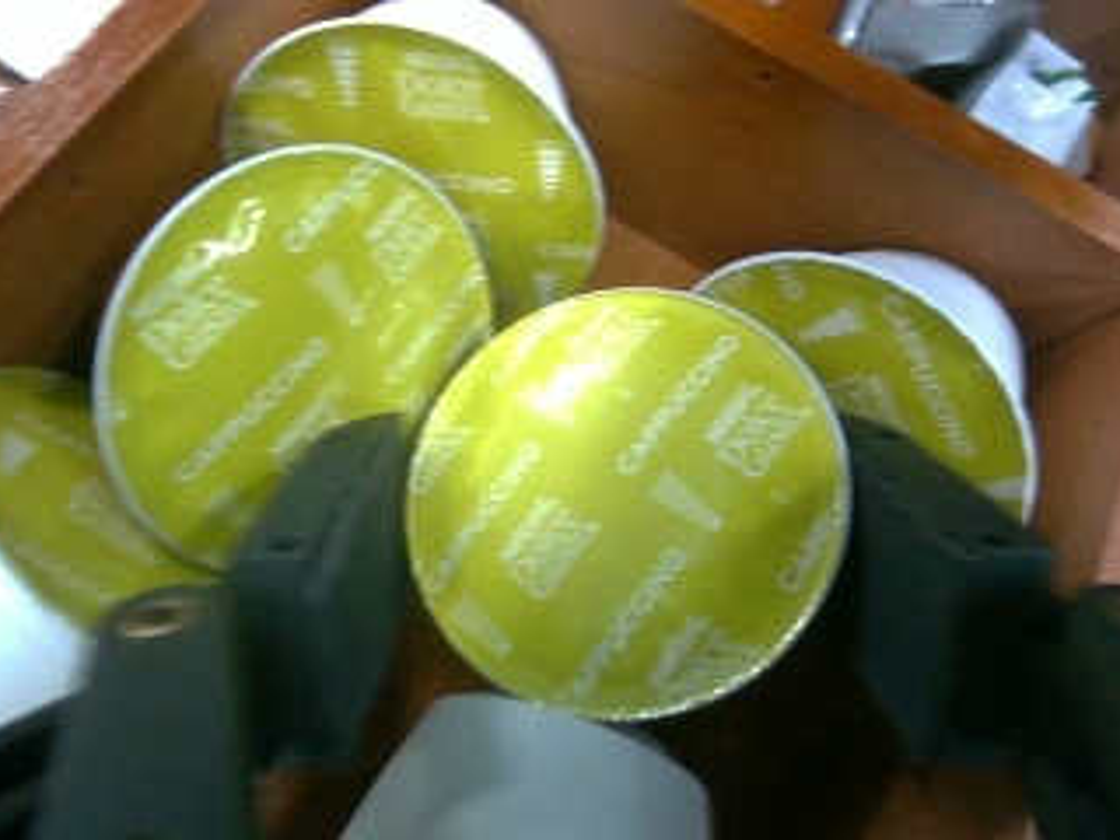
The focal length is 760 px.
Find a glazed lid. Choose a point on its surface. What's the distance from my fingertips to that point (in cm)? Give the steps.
Where the fingertips would meet: at (597, 470), depth ≈ 11.4 cm
Glazed lid: at (631, 481), depth ≈ 7.9 cm
Ahead = object depth − fingertip depth = 7.9 − 11.4 = -3.5 cm
Right of the fingertips ≈ 0.1 cm
Down from the fingertips ≈ -0.1 cm
Distance = √(ahead² + right² + down²) = √((-3.5)² + 0.1² + (-0.1)²) = 3.5 cm
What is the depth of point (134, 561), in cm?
7.9
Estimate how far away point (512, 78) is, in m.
0.091
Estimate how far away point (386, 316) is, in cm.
9.3
